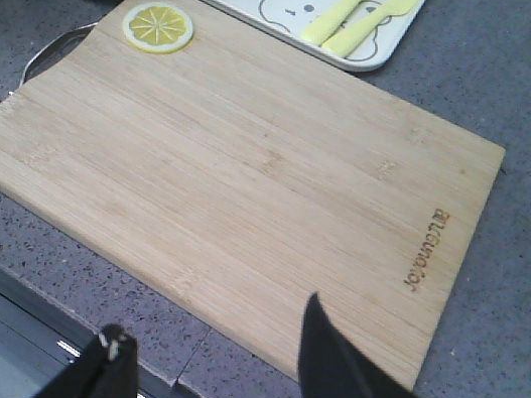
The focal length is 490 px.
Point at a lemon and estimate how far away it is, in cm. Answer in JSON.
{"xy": [155, 26], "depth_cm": 40.8}
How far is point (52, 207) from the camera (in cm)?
32.3
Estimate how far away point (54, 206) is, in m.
0.323
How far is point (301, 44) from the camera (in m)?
0.422
